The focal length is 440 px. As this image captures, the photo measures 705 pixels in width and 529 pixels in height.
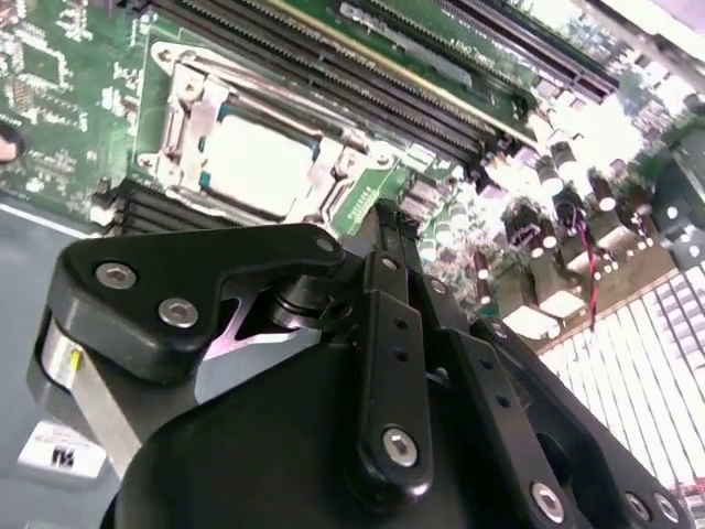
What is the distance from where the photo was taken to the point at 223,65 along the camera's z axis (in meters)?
0.162

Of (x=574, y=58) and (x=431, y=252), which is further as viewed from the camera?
(x=431, y=252)

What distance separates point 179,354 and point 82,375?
0.018 m

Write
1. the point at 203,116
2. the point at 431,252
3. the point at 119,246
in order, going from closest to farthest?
the point at 119,246 → the point at 203,116 → the point at 431,252

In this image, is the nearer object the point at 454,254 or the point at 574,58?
the point at 574,58

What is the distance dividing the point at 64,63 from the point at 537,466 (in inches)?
8.17

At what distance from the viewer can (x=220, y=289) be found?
0.083 metres

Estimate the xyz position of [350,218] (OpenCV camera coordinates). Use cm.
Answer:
(0.0, -2.1, 21.5)

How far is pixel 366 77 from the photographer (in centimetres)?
16.0

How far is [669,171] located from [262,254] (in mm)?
171

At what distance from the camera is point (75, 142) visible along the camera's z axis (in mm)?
199

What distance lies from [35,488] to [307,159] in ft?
0.553

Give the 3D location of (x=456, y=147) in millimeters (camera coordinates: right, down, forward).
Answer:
(43, -46, 176)

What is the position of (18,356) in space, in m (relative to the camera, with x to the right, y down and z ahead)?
(-0.147, 0.042, 0.191)

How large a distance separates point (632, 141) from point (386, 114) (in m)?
0.098

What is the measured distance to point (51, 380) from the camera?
78 millimetres

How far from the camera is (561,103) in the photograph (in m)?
0.160

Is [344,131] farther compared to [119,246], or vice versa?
[344,131]

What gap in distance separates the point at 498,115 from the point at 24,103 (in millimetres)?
195

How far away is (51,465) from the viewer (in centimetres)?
17.4

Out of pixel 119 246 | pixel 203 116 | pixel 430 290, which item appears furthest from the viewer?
pixel 203 116

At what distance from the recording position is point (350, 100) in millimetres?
167

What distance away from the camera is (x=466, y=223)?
0.200 metres
